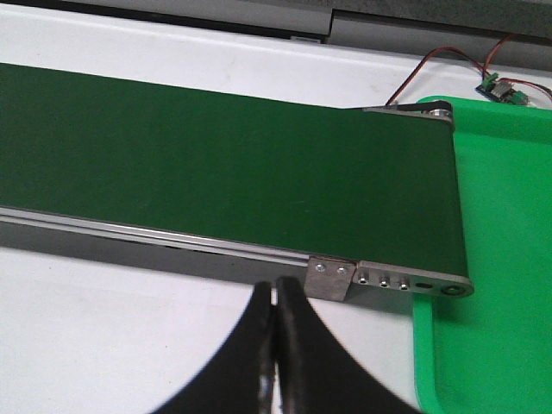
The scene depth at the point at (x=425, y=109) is 38.6 cm.
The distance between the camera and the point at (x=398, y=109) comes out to 39.3 cm.
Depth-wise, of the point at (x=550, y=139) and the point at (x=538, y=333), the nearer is the point at (x=538, y=333).
